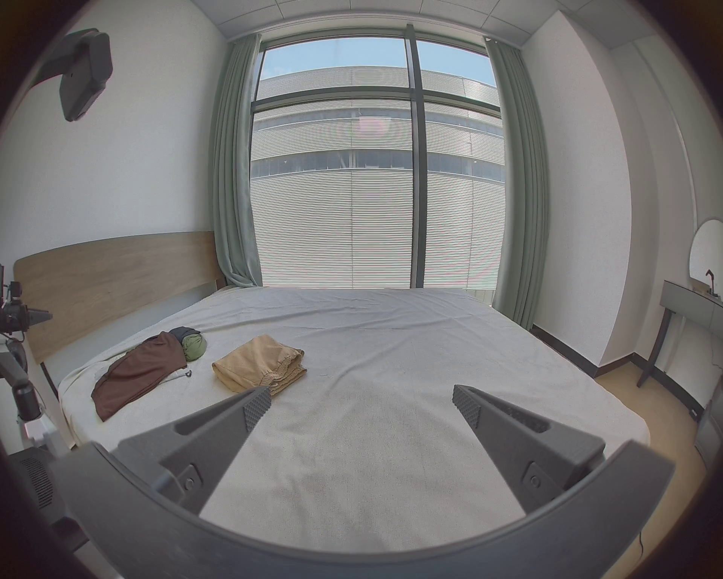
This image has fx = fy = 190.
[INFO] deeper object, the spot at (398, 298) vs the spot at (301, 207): the spot at (301, 207)
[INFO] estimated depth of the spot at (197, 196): 1.13 m
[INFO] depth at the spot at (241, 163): 1.19 m
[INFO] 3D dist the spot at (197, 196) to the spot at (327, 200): 1.03 m
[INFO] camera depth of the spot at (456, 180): 1.31 m
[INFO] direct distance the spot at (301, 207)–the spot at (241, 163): 0.61 m
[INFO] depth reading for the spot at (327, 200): 1.44 m
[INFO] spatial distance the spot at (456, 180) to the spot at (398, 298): 1.05 m
